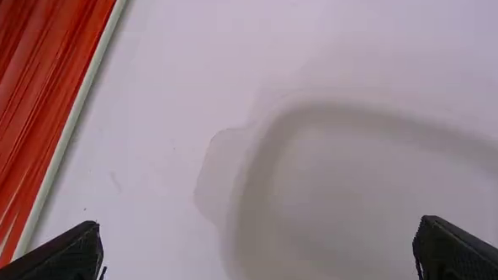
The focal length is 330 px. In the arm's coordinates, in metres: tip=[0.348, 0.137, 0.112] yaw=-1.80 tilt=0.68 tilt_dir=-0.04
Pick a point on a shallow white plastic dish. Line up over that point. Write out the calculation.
Shallow white plastic dish: at (316, 194)
Spot straight below the gripper: (291, 207)
Offset right in the image ≈ 0.018 m
Offset up in the image ≈ 0.008 m
Image right, in the arm's axes = (cos(yaw), sin(yaw)) = (cos(-1.80), sin(-1.80)) = (-0.227, -0.974)
Image up, in the arm's axes = (-sin(yaw), cos(yaw)) = (0.974, -0.227)
Move = offset right × image right + offset up × image up = 0.018 × (-0.227, -0.974) + 0.008 × (0.974, -0.227) = (0.004, -0.019) m
New position = tip + move = (0.348, 0.137) + (0.004, -0.019) = (0.352, 0.118) m
Distance to move = √(0.004² + (-0.019)²) = 0.019 m
Lined up before moving (within 0.02 m)? 0.019 < 0.02, so yes
